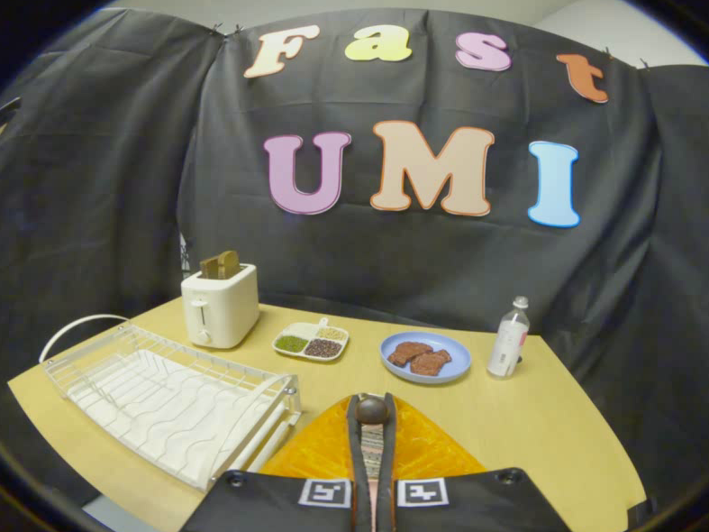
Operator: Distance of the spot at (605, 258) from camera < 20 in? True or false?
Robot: False
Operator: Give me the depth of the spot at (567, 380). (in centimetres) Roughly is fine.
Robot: 48 cm
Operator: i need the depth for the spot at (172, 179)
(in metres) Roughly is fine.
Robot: 0.97 m
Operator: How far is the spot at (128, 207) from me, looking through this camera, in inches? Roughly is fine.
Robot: 32 in
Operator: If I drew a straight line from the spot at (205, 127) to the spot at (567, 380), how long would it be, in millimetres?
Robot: 1492 mm
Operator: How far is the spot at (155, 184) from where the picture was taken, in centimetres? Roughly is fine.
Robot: 91 cm
